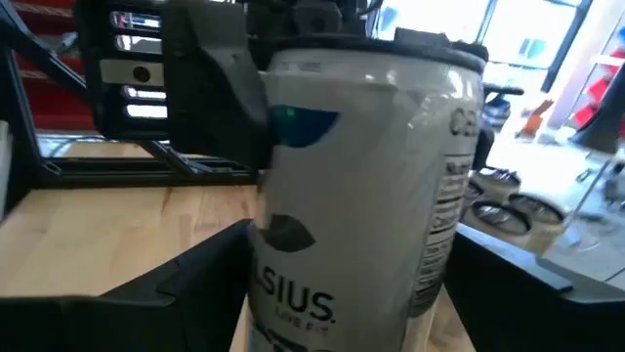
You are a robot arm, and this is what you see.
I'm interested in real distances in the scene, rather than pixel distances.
The distance from the spot at (379, 186) to the spot at (35, 233) is 51.0cm.
Seen from the camera, the spot at (379, 186) lies at a depth of 6.5cm.
From the viewpoint of this photo, the spot at (229, 107) is 7.8cm away.
Checking the spot at (561, 197) against the spot at (35, 233), the farther from the camera turns out to be the spot at (561, 197).
The direct distance between the spot at (229, 107) and the spot at (186, 259) works out to 3.8cm.
Relative to the camera, the spot at (604, 96) sits at a depth of 178.2cm.
